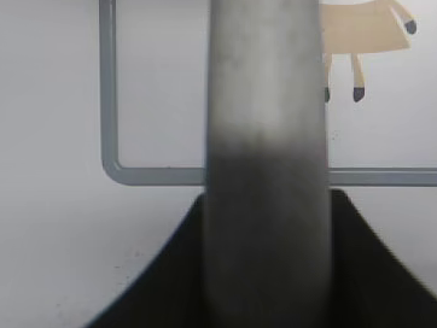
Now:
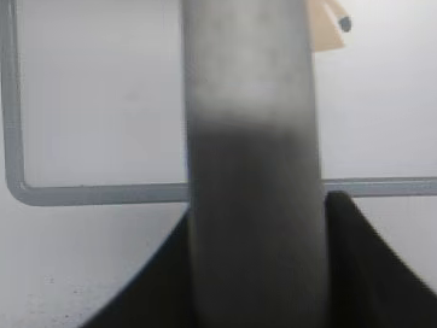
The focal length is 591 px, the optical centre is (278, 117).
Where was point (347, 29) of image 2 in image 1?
[412, 31]
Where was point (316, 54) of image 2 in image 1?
[382, 54]
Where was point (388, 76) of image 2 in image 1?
out of view
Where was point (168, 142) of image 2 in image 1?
hidden
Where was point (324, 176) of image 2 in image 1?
[386, 166]
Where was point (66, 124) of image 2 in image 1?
[155, 113]
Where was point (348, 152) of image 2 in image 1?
[409, 144]
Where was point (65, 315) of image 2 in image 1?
hidden
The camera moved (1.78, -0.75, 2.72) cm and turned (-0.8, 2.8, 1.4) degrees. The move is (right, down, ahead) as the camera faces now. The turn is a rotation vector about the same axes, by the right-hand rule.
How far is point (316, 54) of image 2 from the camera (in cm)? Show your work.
Same point in image 1: (382, 54)
Lens distortion: small
With the camera's turn undone = (382, 54) rotated by (0.8, -2.8, -1.4) degrees = (351, 44)
Disparity in x = 351 - 316 = 35 px
Pixels from centre = 351 - 278 = 73 px
Depth = (focal length · move right - pixels from centre · move ahead) / disparity = (591 · 1.78 - 73 · 2.72) / 35 = (1051.98 - 198.56) / 35 = 853.42 / 35 = 24.4 cm
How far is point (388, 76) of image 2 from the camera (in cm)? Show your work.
Same point in image 1: out of view, so can't triangulate
Estimated depth ≈ 24.9 cm
